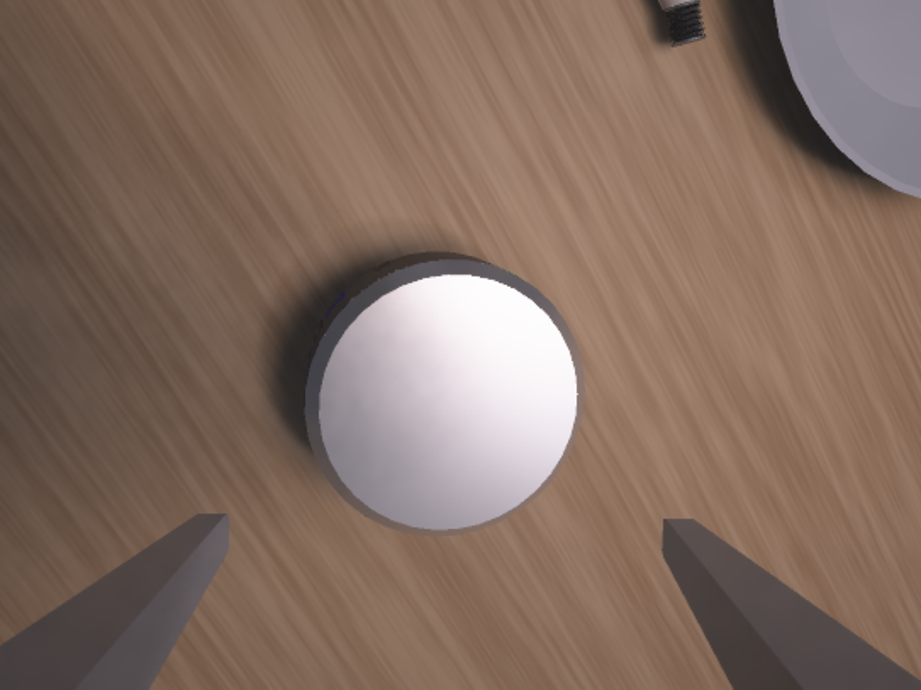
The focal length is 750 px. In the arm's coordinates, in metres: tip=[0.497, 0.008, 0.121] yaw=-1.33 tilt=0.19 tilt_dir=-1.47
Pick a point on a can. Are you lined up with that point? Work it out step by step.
Can: at (441, 394)
Where the gripper would land: (393, 396)
Gap right in the image ≈ 0.014 m
Gap up in the image ≈ 0.000 m
Image right, in the arm's axes = (cos(yaw), sin(yaw)) = (cos(-1.33), sin(-1.33)) = (0.238, -0.971)
Image up, in the arm's axes = (-sin(yaw), cos(yaw)) = (0.971, 0.238)
Move = gap right × image right + gap up × image up = 0.014 × (0.238, -0.971) + 0.000 × (0.971, 0.238) = (0.003, -0.014) m
Target = tip + move = (0.497, 0.008) + (0.003, -0.014) = (0.500, -0.006) m
Distance to move = √(0.003² + (-0.014)²) = 0.014 m
Lined up (within 0.02 m)? 0.014 < 0.02, so yes
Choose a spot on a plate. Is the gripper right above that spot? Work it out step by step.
Plate: at (901, 24)
Where the gripper would land: (393, 396)
Gap right in the image ≈ 0.185 m
Gap up in the image ≈ 0.120 m
Image right, in the arm's axes = (cos(yaw), sin(yaw)) = (cos(-1.33), sin(-1.33)) = (0.238, -0.971)
Image up, in the arm's axes = (-sin(yaw), cos(yaw)) = (0.971, 0.238)
Move = gap right × image right + gap up × image up = 0.185 × (0.238, -0.971) + 0.120 × (0.971, 0.238) = (0.161, -0.151) m
Target = tip + move = (0.497, 0.008) + (0.161, -0.151) = (0.658, -0.143) m
Distance to move = √(0.161² + (-0.151)²) = 0.221 m
Lined up (within 0.02 m)? 0.221 ≥ 0.02, so no
